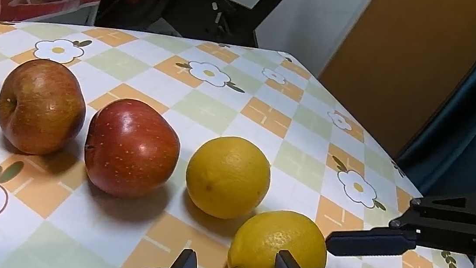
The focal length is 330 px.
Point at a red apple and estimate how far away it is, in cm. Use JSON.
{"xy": [132, 148], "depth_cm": 17.2}
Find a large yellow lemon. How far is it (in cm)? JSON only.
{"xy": [263, 235], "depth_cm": 17.1}
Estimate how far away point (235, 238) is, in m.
0.183
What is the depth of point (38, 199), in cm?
17.6
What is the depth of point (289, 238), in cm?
17.0
